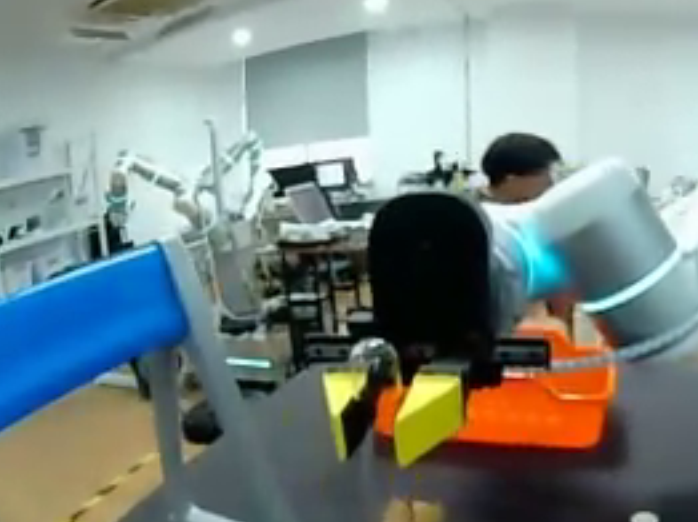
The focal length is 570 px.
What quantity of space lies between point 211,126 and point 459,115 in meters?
2.935

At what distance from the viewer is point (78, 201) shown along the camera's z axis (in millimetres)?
4741

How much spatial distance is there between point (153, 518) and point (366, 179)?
18.396 feet

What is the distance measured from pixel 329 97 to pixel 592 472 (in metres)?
5.911

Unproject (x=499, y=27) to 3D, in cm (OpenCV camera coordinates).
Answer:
(127.0, -228.8, 501.5)

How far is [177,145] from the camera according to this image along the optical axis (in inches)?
227.55

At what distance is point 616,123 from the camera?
15.533 ft

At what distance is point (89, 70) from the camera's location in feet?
15.539

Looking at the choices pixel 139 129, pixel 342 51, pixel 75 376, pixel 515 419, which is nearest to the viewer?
pixel 75 376

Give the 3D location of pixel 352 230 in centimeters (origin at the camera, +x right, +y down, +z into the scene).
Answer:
(1.5, -13.9, 259.7)

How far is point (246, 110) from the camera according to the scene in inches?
259.17

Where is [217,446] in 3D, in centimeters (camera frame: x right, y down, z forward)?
(-17.1, 21.5, 66.1)

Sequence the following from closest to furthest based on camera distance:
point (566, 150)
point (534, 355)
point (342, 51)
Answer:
point (534, 355), point (566, 150), point (342, 51)

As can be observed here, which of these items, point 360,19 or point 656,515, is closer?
point 656,515

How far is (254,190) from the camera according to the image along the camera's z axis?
3443 mm

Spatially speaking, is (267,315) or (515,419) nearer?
(515,419)

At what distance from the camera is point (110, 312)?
358 mm

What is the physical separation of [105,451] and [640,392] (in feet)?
8.179

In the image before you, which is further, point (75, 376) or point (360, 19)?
point (360, 19)

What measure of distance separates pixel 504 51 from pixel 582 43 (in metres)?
0.728

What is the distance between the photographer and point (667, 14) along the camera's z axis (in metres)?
4.347

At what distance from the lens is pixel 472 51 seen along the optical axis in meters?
5.245

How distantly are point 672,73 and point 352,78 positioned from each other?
10.451ft
